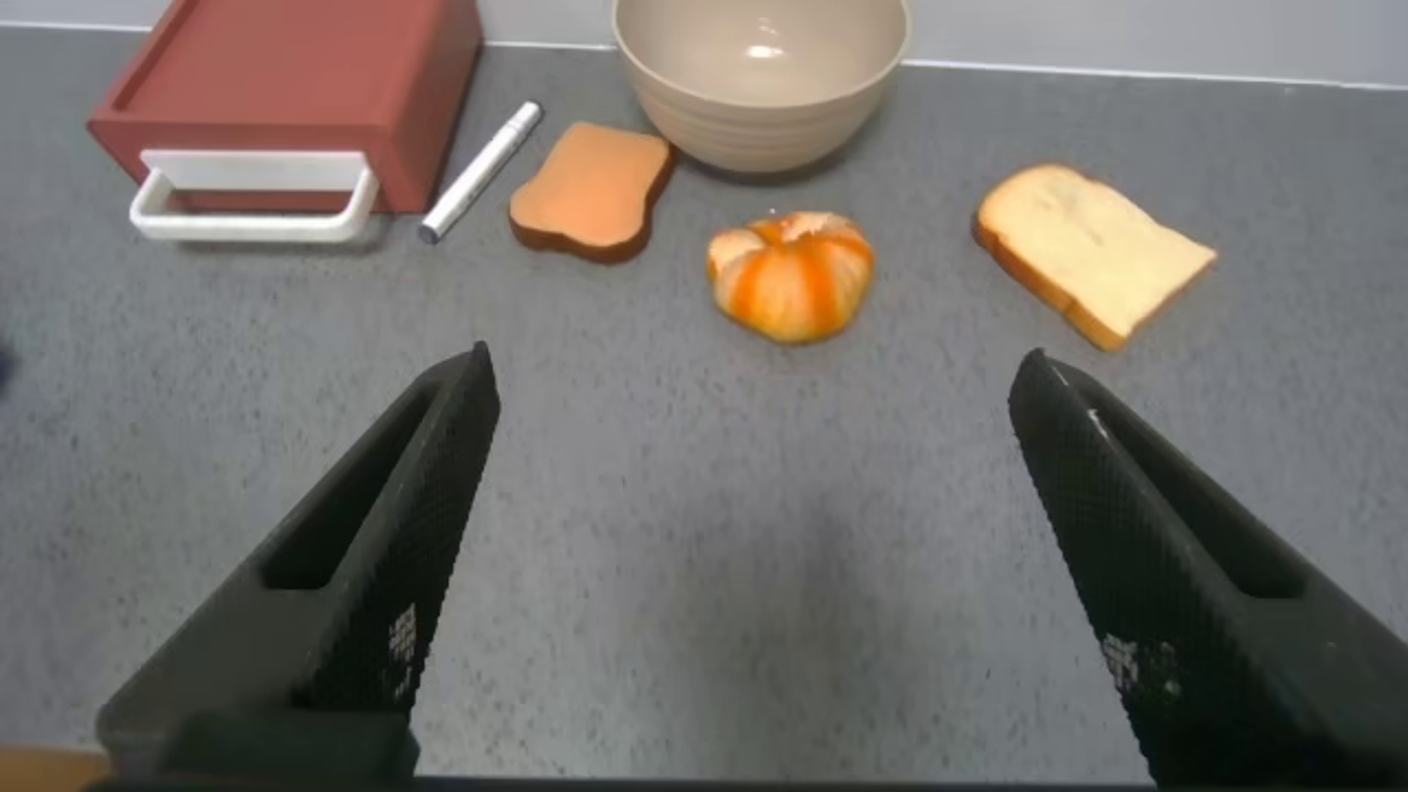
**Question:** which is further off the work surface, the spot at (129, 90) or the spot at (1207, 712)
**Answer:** spot at (1207, 712)

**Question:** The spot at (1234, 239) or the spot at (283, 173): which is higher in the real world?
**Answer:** spot at (283, 173)

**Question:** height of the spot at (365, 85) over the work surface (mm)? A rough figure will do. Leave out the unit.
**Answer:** 72

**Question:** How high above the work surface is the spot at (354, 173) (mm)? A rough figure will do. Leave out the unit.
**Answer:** 45

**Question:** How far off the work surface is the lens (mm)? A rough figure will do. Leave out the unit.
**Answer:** 367

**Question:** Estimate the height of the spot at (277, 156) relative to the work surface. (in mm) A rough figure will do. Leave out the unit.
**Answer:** 58

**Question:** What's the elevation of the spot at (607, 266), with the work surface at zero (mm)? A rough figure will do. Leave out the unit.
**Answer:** 0

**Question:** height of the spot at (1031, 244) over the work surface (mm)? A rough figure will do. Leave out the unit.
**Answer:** 18

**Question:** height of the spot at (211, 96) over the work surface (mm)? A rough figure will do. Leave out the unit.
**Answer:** 73

